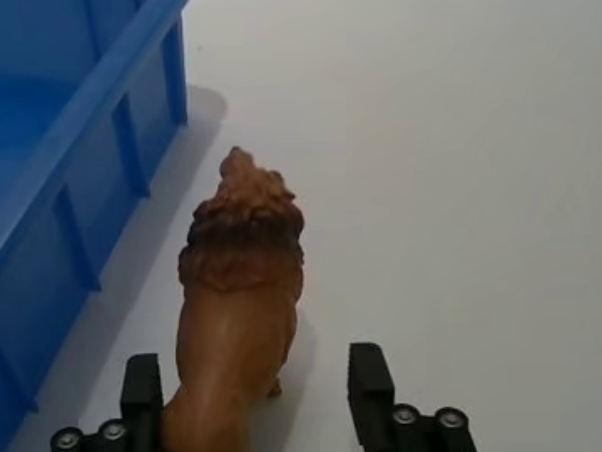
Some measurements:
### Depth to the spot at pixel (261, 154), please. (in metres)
0.283 m

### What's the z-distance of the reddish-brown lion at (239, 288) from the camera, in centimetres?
16.6 cm

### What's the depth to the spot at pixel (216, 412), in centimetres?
15.6 cm

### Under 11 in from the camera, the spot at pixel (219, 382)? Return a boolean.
true

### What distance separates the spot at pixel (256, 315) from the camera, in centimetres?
16.4 cm

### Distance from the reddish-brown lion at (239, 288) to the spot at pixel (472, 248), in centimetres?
11.9 cm

